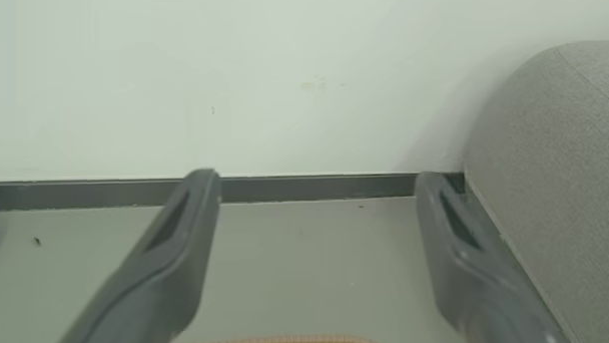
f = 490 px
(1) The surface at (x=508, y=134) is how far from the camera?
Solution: 62.4 cm
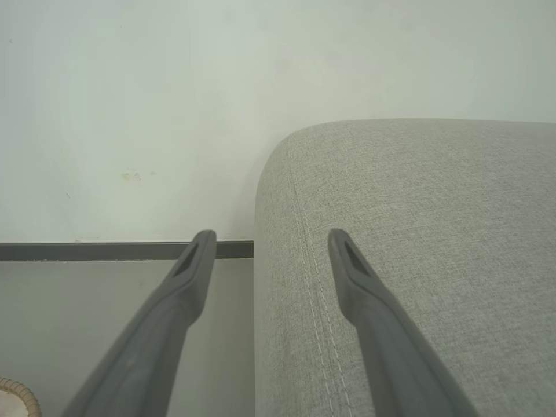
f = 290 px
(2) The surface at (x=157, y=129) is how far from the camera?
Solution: 46.1 cm
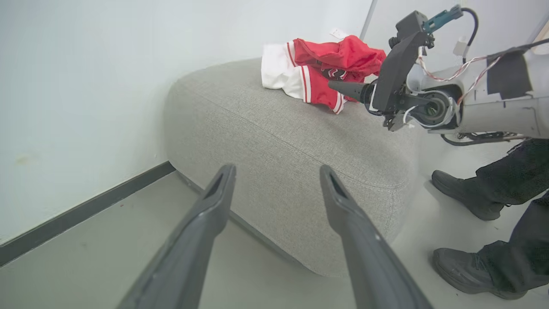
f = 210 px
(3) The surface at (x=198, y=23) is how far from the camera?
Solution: 50.0 cm
